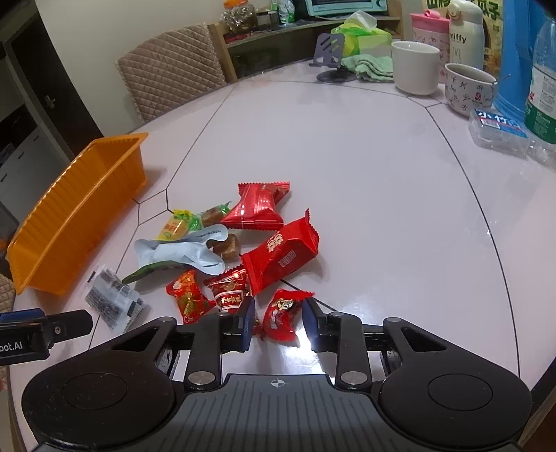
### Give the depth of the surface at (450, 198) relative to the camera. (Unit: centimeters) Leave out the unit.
21.0

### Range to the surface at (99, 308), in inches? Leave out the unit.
7.9

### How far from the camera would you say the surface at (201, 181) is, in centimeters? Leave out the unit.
30.9

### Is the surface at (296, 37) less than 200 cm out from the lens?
yep

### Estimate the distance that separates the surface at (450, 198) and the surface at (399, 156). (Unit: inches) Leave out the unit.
3.1

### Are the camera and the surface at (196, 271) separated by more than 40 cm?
nope

